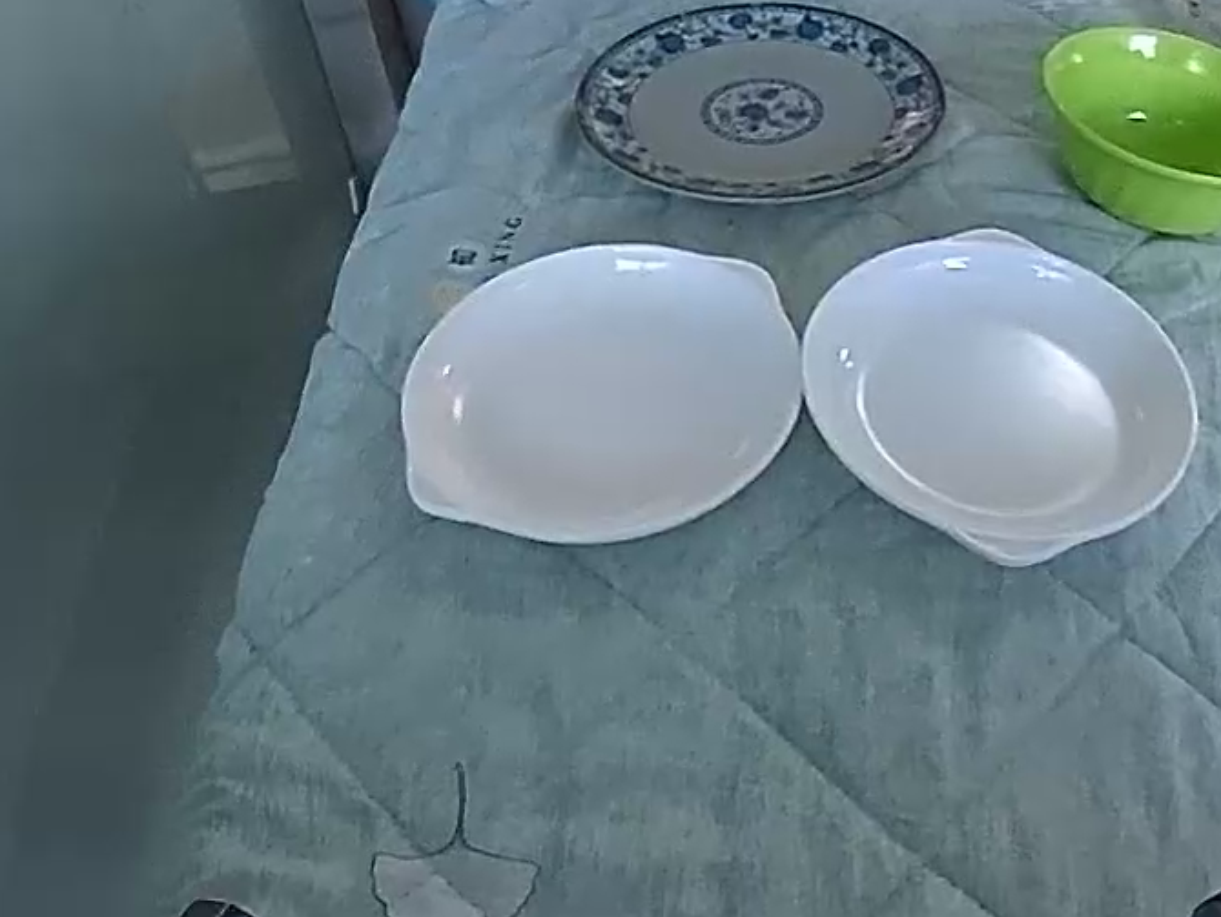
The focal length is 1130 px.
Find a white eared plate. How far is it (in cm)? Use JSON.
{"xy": [596, 389], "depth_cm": 44.7}
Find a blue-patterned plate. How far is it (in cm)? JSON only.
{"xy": [760, 101], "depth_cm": 56.7}
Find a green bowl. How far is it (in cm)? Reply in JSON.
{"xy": [1170, 124], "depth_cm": 52.4}
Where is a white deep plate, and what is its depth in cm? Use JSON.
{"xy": [997, 401], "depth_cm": 43.5}
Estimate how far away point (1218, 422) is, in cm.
42.5
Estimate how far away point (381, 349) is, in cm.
47.0
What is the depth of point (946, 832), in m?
0.335
